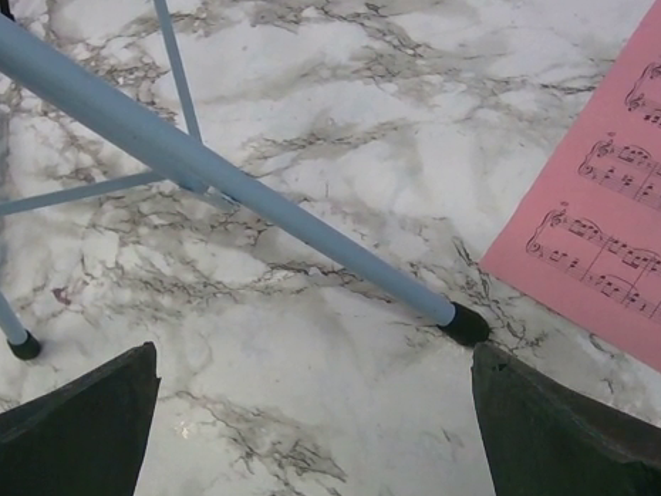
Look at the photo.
Find the distance between pixel (209, 232) and the camera. I need it in cm. A rough figure will do.
41

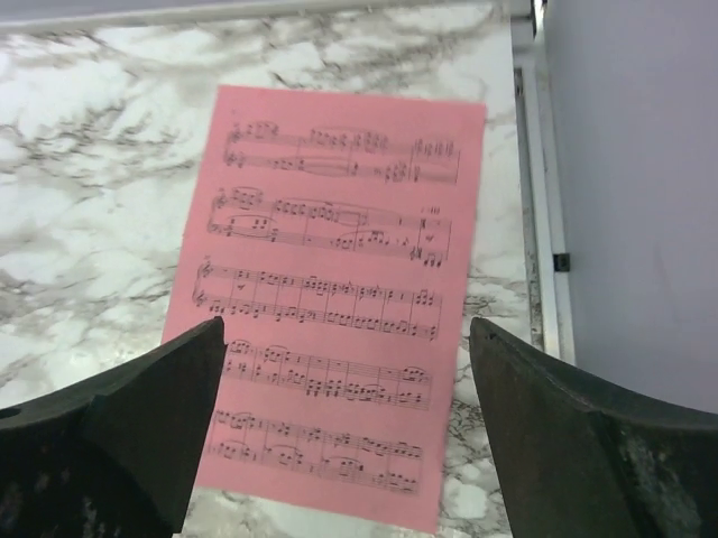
Find the distance between pixel (116, 36) and the camera. I need it in cm. A rough figure will do.
37

